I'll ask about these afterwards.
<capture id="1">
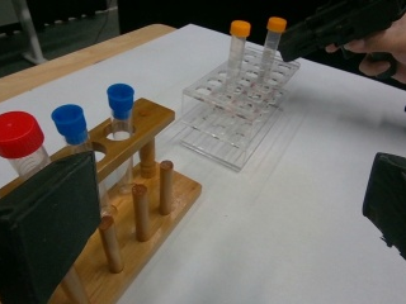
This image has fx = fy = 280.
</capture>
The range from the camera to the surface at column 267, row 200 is 274mm.
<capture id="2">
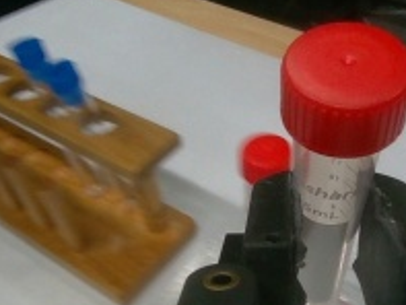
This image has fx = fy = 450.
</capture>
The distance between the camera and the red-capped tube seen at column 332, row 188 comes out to 72mm.
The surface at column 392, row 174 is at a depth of 326mm.
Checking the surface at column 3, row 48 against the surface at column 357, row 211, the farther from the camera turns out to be the surface at column 3, row 48.
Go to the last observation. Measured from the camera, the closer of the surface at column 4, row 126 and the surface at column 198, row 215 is the surface at column 198, row 215.
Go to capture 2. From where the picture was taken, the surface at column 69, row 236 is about 273mm away.
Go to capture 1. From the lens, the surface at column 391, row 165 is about 74mm away.
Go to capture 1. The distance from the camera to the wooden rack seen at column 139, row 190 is 178mm.
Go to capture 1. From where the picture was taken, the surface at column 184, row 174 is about 291mm away.
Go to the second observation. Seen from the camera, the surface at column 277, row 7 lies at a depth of 1580mm.
